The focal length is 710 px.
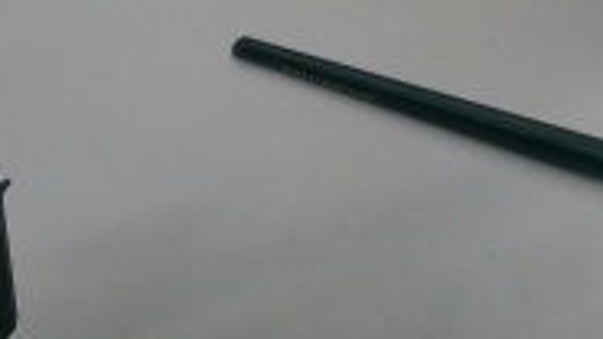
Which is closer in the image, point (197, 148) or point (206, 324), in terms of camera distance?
point (206, 324)

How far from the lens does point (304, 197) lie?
153 millimetres

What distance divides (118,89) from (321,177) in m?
0.05

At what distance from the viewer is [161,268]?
143mm

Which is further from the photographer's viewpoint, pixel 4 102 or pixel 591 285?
pixel 4 102

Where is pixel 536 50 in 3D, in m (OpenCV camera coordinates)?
(0.058, -0.030, 0.176)

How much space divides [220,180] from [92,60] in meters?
0.05

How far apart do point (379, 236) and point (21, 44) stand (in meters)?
0.10

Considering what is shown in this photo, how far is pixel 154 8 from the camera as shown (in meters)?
0.18

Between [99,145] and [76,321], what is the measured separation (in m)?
0.04

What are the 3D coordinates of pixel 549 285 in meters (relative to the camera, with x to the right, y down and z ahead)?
(0.050, 0.023, 0.144)

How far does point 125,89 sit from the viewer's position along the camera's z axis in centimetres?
16.7

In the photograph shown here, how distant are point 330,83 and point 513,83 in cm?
4.4

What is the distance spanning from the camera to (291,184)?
0.15 m

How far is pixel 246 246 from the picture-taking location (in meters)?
0.15

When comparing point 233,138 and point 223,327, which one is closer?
point 223,327

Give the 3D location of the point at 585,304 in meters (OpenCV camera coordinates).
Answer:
(0.056, 0.027, 0.142)

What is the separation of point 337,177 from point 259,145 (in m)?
0.02

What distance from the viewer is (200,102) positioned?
16.6cm

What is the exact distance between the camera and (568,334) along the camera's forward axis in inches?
5.45

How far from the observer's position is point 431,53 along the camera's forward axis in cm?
17.5
